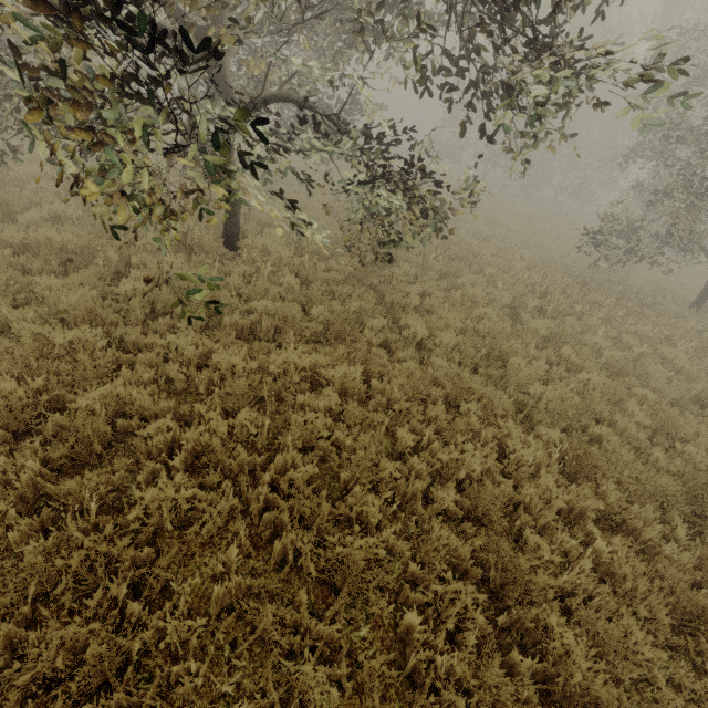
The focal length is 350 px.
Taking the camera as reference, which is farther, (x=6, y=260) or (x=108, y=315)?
(x=6, y=260)

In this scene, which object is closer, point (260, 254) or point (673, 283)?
point (260, 254)

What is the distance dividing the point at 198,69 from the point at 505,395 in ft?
19.2

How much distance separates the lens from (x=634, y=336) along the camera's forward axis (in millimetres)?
10070

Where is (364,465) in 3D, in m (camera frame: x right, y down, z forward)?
(0.13, 1.34, 4.27)

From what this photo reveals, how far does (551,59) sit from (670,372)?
30.0 feet

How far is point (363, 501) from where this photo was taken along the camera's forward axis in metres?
3.93

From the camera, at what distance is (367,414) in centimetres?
550

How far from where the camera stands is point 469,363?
691cm

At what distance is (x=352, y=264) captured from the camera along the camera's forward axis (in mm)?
9188

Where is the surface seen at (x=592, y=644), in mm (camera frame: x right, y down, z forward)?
(2281, 2778, 3387)

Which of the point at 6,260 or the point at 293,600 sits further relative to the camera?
the point at 6,260

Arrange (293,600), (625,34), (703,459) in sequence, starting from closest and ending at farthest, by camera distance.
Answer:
(293,600), (703,459), (625,34)

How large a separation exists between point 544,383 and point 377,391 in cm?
406

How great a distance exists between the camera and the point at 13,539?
303 centimetres

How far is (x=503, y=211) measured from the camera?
23000mm

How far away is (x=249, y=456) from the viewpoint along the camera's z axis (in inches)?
175

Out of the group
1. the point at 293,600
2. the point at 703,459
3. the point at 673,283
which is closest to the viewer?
the point at 293,600

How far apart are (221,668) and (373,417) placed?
3354 mm

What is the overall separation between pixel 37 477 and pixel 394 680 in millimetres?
3825

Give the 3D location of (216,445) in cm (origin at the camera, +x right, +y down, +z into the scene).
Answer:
(-157, 104, 403)

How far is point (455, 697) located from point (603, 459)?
425 centimetres

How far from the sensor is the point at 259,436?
4477 mm
